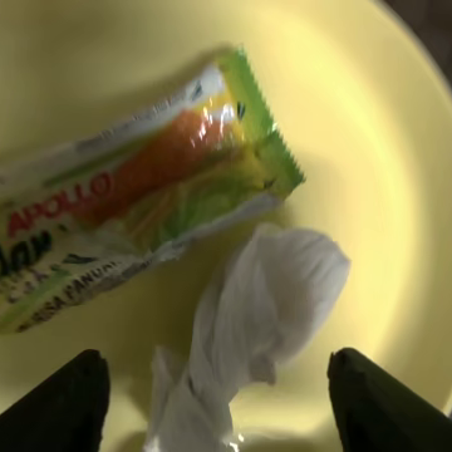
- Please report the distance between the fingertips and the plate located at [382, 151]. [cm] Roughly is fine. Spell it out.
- nine centimetres
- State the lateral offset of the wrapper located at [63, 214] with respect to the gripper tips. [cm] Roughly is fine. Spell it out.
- left four centimetres
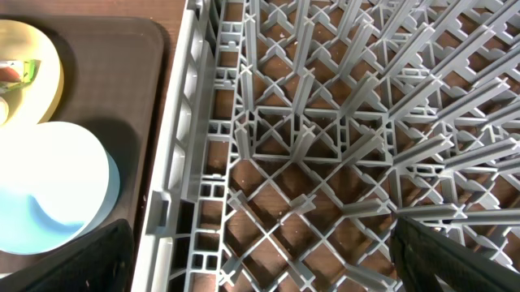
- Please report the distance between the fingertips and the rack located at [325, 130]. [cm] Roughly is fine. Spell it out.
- twenty centimetres
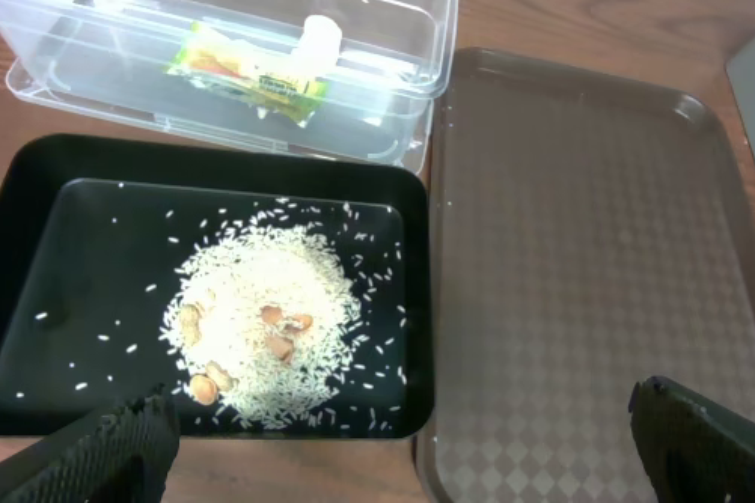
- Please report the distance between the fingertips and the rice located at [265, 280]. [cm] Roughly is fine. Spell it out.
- twenty-six centimetres
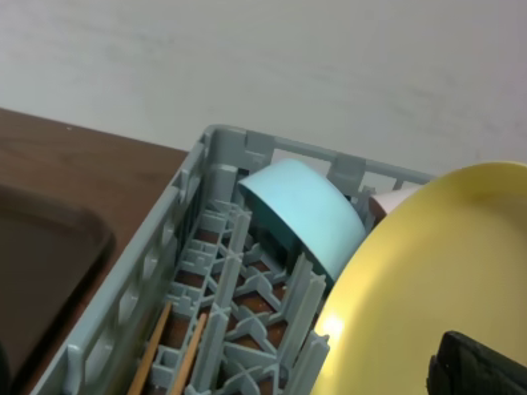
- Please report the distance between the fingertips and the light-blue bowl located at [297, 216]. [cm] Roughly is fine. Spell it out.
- twenty-two centimetres
